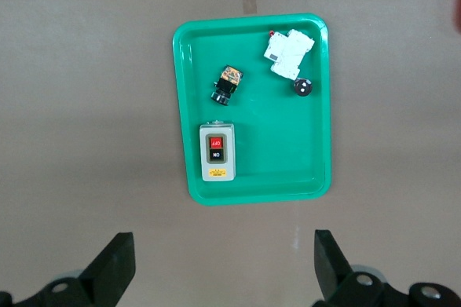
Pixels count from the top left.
**Where does the green tray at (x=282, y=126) sit relative to the end effector, in its frame, along all three axes?
[1] 78 millimetres left; 18 millimetres up; 404 millimetres forward
[2] 78 millimetres right; 18 millimetres up; 404 millimetres forward**
2

**Where does the switch box at (x=217, y=140) sit relative to the end effector, in its frame, along all three axes?
[1] 38 millimetres right; 0 millimetres up; 353 millimetres forward
[2] 38 millimetres left; 0 millimetres up; 353 millimetres forward**
2

